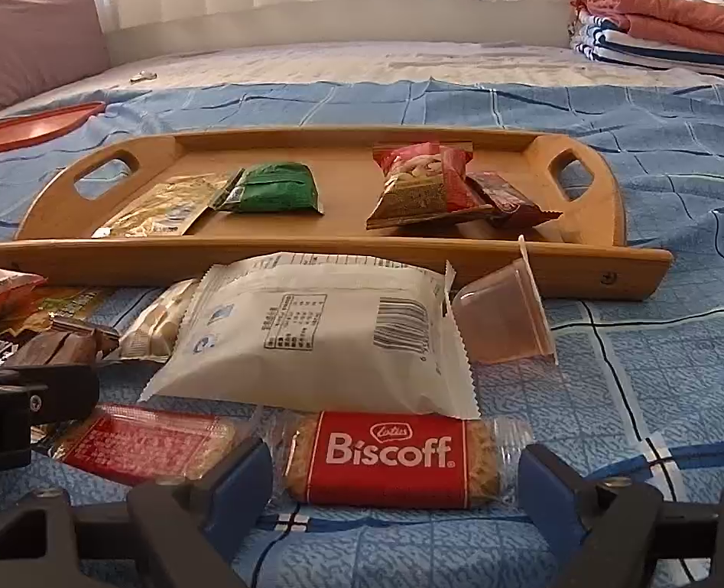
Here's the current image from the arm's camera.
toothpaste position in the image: Can't see any toothpaste
